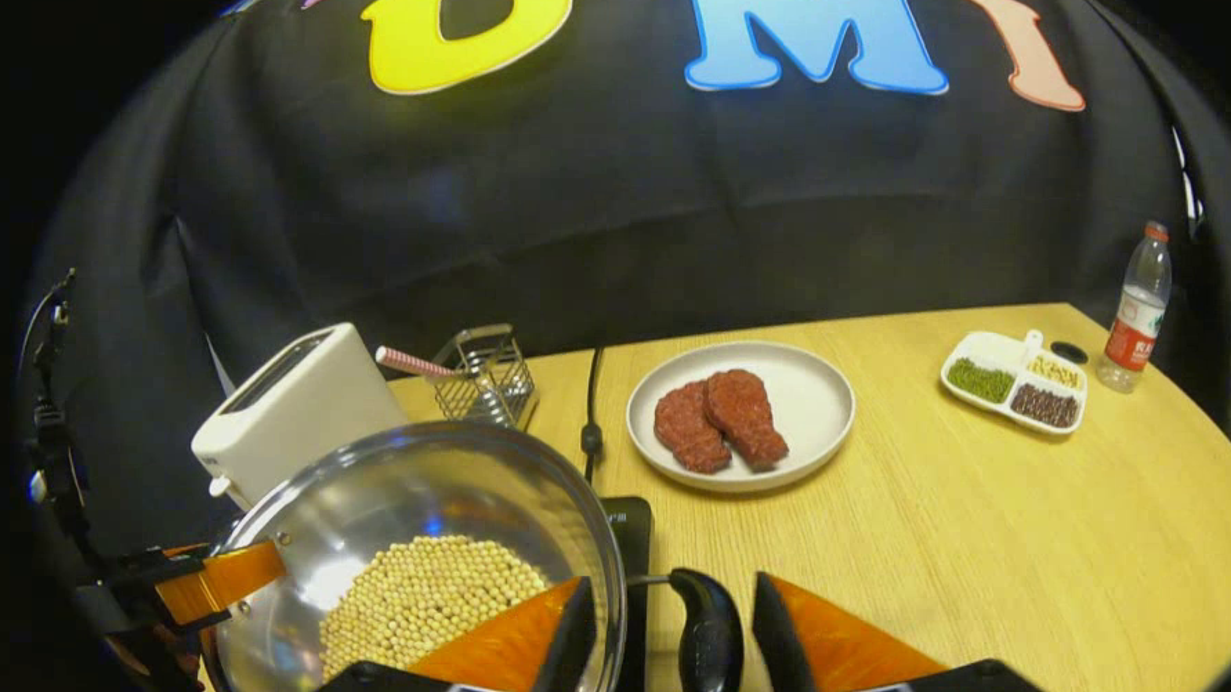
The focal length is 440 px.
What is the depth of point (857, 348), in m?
0.498
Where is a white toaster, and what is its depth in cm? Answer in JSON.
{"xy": [314, 404], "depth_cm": 30.0}
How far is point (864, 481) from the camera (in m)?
0.322
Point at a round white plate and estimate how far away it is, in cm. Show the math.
Pixel: (811, 392)
Edge pixels: (626, 416), (853, 416)
Span in pixels = 853 - 626 = 227 px
Real span ≈ 20.4 cm
Depth = focal length × real span / span in pixels = 440 × 20.4 / 227 = 39.5 cm
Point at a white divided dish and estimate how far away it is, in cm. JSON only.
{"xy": [995, 351], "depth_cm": 41.7}
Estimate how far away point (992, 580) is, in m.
0.218
